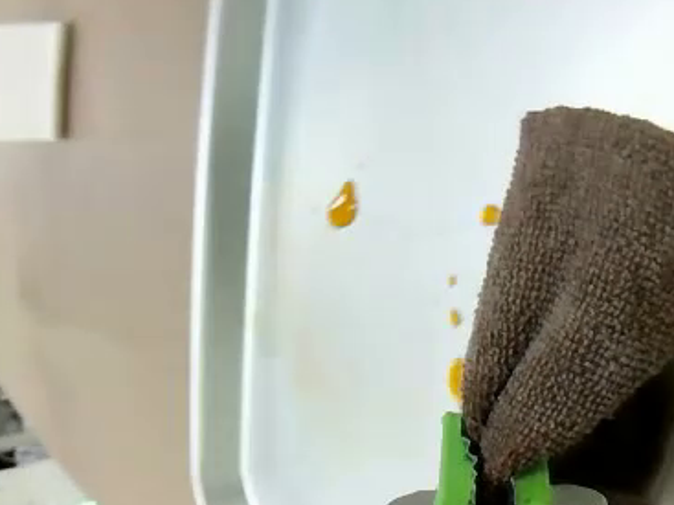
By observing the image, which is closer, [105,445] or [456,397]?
[456,397]

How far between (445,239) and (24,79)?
0.444 meters

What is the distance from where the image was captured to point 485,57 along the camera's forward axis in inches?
9.30

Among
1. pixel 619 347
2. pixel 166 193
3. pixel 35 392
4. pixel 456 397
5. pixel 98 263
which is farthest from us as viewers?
pixel 35 392

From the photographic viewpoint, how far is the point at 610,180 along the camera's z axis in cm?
11.6

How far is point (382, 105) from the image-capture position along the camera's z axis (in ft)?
0.906

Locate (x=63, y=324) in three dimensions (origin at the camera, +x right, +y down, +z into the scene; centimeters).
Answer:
(-25.5, 6.6, 58.7)

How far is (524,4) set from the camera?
222mm

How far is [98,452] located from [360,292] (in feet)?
1.236

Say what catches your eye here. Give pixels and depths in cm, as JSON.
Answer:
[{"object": "brown cloth", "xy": [608, 261], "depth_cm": 11.4}, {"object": "tray", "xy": [224, 41], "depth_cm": 32.8}]

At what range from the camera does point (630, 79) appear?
0.639 feet

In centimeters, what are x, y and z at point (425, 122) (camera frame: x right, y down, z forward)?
(3.5, -5.2, 26.0)

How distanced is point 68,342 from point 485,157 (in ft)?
1.540

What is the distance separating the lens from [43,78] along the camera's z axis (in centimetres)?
53.6

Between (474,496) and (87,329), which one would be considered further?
(87,329)

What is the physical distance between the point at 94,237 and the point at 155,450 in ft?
0.575

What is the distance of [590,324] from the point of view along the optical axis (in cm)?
11.4

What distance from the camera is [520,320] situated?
0.125 metres
